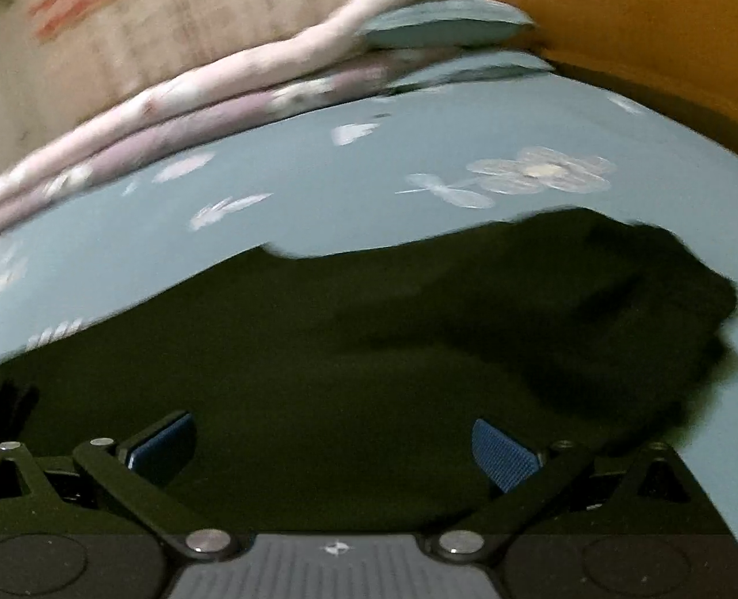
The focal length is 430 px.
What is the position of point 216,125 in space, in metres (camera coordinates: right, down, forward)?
(-0.397, -0.467, 1.019)

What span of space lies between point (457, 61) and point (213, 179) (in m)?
0.680

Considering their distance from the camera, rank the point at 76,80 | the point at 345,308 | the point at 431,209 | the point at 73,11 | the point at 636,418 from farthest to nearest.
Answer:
1. the point at 76,80
2. the point at 73,11
3. the point at 431,209
4. the point at 345,308
5. the point at 636,418

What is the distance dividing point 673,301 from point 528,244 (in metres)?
0.096

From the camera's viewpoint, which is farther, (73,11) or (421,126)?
(73,11)

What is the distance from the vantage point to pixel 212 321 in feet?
1.055

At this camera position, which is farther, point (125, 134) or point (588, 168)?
point (125, 134)

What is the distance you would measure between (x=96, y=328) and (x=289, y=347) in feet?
0.730

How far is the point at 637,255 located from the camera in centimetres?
21.4

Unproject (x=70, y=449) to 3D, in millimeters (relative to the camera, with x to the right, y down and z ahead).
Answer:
(-214, 107, 240)

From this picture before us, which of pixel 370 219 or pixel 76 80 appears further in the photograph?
pixel 76 80

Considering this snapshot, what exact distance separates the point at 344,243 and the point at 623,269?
0.828ft

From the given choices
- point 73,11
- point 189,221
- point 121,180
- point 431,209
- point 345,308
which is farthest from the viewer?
point 73,11

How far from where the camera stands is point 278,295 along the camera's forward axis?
32.6cm

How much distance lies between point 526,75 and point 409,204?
0.751 metres

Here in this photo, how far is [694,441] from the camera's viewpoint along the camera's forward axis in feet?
0.525

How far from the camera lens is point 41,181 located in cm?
107.3

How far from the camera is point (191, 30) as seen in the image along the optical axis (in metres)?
1.957

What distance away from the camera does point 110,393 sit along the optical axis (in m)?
0.282

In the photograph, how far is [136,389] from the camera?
0.279 metres

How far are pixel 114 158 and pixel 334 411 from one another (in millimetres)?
1181

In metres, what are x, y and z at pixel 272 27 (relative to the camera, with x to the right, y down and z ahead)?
(-0.511, -1.532, 2.015)

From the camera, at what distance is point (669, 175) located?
0.384 meters
